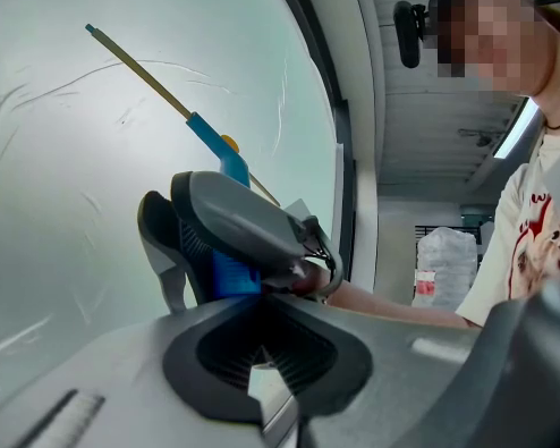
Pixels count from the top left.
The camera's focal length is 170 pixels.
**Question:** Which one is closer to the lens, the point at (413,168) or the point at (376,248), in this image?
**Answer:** The point at (376,248)

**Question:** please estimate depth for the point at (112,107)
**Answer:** 8.0 centimetres

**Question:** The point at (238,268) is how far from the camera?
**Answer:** 9.1 centimetres

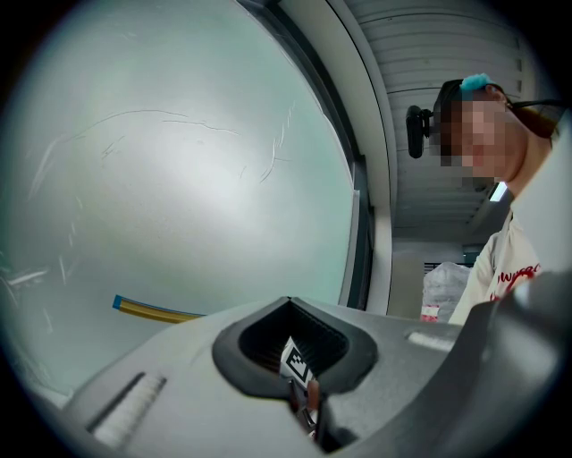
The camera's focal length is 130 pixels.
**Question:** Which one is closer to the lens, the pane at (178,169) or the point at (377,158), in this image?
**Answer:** The pane at (178,169)

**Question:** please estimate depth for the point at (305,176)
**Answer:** 43.7 centimetres

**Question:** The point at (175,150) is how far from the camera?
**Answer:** 14.9 centimetres

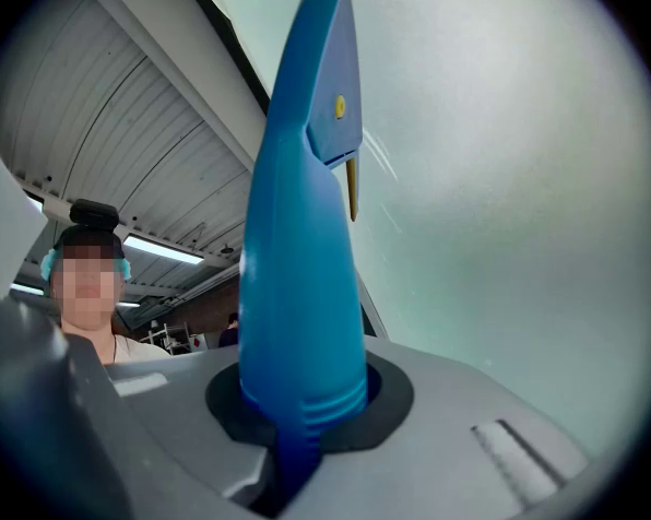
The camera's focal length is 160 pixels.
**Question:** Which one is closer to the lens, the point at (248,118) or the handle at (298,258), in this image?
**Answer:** The handle at (298,258)

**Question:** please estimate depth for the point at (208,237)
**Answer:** 229.5 centimetres

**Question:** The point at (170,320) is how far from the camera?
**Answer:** 328.0 centimetres

